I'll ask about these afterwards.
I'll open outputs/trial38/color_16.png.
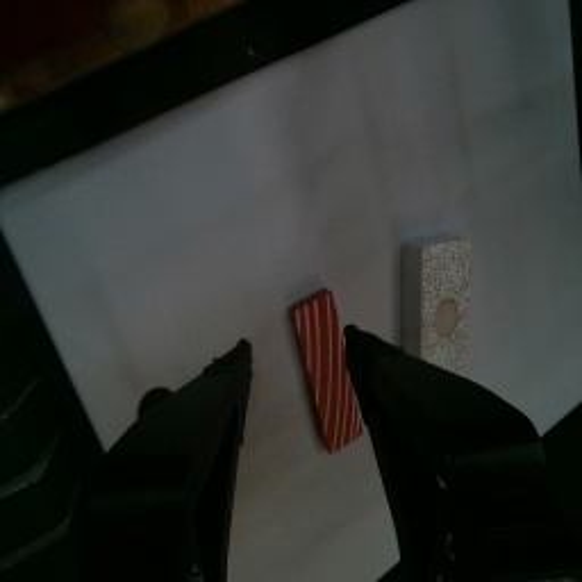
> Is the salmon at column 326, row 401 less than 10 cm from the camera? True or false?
false
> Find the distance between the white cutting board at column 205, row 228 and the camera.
Somewhere near 19.3 cm.
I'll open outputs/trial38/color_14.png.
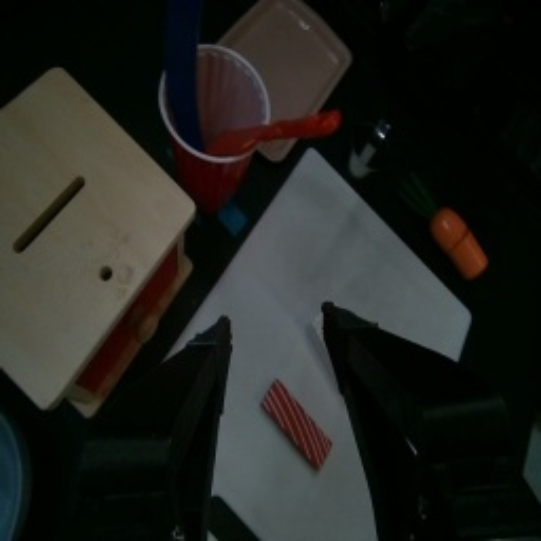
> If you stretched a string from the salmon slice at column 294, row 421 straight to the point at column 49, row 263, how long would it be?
It comes to 23.4 cm.
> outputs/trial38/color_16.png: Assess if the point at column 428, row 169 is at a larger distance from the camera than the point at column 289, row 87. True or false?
true
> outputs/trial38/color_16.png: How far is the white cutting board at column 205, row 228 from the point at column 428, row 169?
I'd say 14.2 cm.
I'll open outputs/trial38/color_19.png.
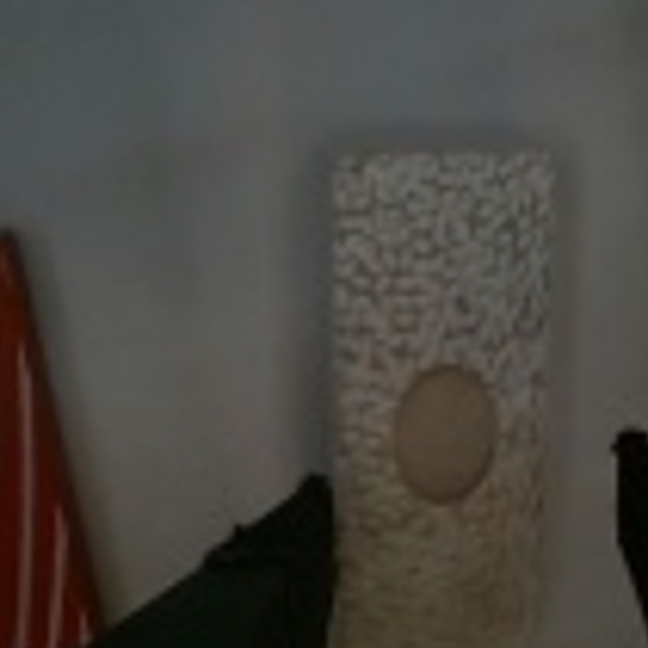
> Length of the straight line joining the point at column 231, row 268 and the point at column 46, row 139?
That's roughly 3.5 cm.
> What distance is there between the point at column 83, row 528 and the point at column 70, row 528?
approx 0.6 cm
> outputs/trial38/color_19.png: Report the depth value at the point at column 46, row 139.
I'd estimate 17.5 cm.
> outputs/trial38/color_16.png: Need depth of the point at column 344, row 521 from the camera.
I'd estimate 24.7 cm.
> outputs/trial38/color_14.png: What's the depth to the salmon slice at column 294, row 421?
Estimated at 32.9 cm.
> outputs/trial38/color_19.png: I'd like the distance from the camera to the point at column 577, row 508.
18.9 cm from the camera.
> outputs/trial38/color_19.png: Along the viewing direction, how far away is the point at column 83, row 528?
Roughly 18.7 cm.
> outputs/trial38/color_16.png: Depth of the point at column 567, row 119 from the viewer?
It's 25.2 cm away.
